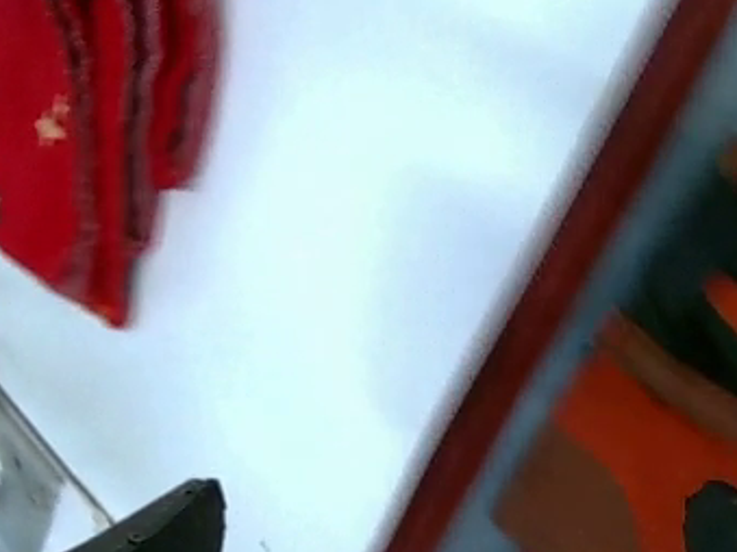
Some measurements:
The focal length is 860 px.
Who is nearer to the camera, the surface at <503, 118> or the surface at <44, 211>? surface at <503, 118>
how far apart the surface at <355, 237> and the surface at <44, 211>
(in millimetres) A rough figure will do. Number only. 177
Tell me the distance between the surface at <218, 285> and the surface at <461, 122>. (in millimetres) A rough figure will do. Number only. 152
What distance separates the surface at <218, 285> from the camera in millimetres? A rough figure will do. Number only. 419
